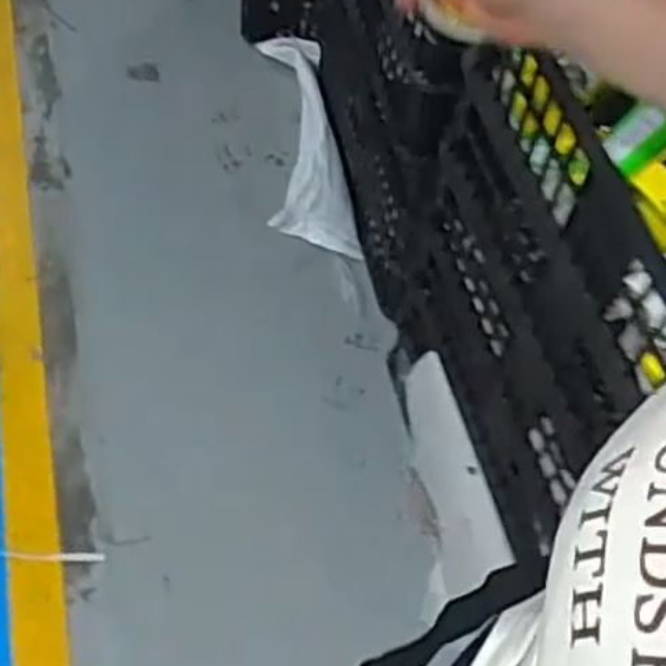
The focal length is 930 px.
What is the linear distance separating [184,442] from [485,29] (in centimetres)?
106.2

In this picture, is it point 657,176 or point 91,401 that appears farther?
point 91,401

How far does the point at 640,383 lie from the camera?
2.417 ft

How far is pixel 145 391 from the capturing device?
1.528 m

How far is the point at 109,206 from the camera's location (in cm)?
174.8

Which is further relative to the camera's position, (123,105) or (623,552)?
(123,105)

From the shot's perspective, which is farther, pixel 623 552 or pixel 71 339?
pixel 71 339

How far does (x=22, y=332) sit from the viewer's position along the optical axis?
1554 mm

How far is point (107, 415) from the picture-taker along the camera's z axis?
1.497 m

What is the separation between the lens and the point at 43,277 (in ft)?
5.326

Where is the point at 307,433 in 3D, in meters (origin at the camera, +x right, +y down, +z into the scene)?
(-0.040, 0.153, 1.474)

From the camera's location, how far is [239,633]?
1.304 m

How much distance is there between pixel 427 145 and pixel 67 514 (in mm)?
751

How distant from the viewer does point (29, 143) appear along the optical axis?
5.870ft

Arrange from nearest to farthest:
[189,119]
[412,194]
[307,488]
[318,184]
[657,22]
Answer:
[657,22], [412,194], [307,488], [318,184], [189,119]

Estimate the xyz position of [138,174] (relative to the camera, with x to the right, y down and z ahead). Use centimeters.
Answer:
(-38.5, -31.6, 181.9)

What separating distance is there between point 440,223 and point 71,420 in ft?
2.260

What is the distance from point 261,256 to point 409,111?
20.55 inches

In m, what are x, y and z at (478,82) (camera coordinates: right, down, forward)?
(0.152, -0.263, 0.956)

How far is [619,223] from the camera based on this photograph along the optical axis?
743mm

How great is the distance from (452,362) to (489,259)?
235mm

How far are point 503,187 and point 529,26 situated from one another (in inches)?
19.53

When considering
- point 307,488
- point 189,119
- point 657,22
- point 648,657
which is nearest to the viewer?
point 648,657
